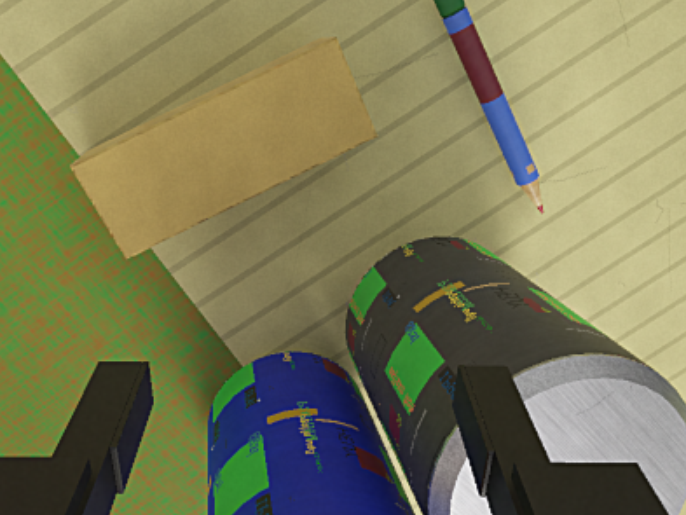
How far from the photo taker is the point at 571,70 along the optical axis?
24.3cm

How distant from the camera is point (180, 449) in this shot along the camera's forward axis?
261 millimetres

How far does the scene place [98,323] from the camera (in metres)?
0.237

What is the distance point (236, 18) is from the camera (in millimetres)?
212

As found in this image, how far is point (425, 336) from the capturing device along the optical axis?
0.189 m

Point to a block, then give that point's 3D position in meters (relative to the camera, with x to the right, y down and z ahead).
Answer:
(226, 147), at (-0.037, -0.035, 0.194)

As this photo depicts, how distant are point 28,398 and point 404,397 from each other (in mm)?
153

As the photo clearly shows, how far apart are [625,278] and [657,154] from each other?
54mm

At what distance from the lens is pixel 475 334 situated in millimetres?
175

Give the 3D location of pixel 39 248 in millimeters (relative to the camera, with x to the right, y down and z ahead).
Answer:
(-111, -3, 224)

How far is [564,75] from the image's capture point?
243 mm

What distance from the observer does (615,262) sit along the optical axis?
10.82 inches

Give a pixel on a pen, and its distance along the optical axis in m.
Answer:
[487, 89], 0.229 m

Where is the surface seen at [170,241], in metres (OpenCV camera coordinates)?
(-0.065, -0.006, 0.232)
